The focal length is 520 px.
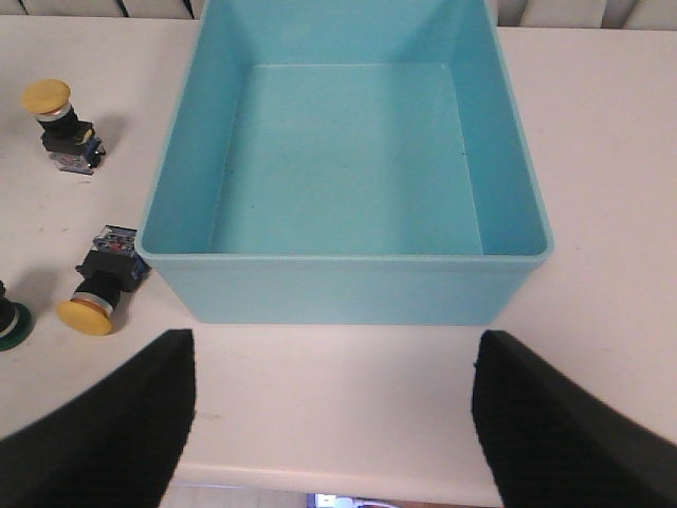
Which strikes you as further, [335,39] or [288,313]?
[335,39]

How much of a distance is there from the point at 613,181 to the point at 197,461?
39.6 centimetres

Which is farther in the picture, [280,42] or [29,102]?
[280,42]

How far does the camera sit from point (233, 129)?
486 millimetres

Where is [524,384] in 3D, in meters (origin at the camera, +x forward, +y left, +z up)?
(0.092, -0.032, -0.025)

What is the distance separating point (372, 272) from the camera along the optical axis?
0.983 ft

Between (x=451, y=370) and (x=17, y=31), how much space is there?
1.995 feet

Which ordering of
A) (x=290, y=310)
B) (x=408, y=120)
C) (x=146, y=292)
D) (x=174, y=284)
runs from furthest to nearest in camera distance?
(x=408, y=120), (x=146, y=292), (x=290, y=310), (x=174, y=284)

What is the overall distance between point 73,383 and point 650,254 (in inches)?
17.14

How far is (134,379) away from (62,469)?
26 mm

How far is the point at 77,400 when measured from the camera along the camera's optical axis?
82mm

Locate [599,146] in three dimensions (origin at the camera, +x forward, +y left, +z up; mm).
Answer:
(475, -233, 87)

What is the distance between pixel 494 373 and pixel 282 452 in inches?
9.95

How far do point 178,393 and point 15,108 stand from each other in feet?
1.763

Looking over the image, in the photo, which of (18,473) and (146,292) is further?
(146,292)

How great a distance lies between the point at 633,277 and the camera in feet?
1.300

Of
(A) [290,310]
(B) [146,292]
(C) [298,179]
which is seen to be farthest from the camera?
(C) [298,179]

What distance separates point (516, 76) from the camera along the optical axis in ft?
1.741

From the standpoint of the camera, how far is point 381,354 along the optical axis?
361 millimetres

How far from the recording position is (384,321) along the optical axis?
0.364m

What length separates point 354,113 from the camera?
497mm

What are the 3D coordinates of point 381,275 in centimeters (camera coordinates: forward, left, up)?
(30.4, -2.3, -1.9)

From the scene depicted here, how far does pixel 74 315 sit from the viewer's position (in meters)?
0.357
